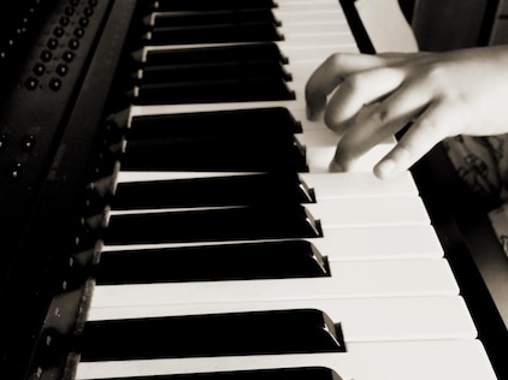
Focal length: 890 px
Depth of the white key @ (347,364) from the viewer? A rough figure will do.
29 cm

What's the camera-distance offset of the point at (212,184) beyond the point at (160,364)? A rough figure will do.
7 cm

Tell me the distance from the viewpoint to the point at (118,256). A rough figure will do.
33 cm

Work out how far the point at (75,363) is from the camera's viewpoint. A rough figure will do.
30 cm

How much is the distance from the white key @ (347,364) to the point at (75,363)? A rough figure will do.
9 cm

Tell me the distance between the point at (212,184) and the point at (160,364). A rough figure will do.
9 cm

